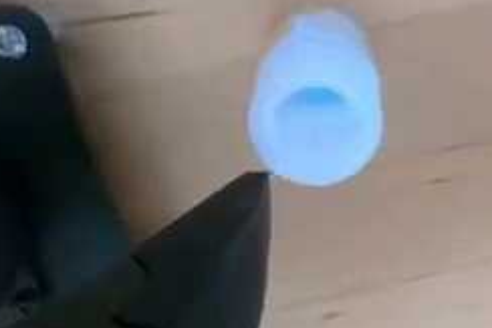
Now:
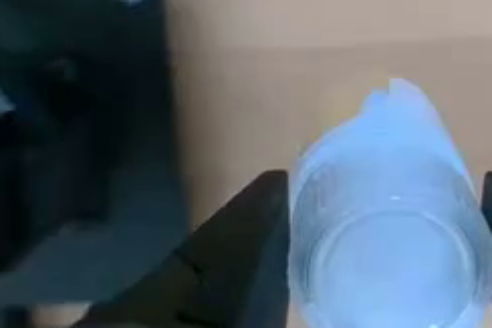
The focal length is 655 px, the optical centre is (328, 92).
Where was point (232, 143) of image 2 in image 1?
[174, 175]
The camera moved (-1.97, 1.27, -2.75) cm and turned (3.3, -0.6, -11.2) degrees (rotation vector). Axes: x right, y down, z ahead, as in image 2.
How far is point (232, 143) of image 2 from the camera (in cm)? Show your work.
Match in image 1: (174, 175)
Lens distortion: small
Without the rotation = (174, 175) rotated by (-3.3, 0.6, 11.2) degrees = (163, 182)
Parallax in x = 163 − 232 = -69 px
Pixels from centre = 163 − 328 = -165 px
Depth = (focal length × move right − pixels from centre × move ahead) / parallax = (655 × (-1.97) − (-165) × (-2.75)) / (-69) = (-1290.35 − 453.75) / (-69) = -1744.1 / (-69) = 25.3 cm
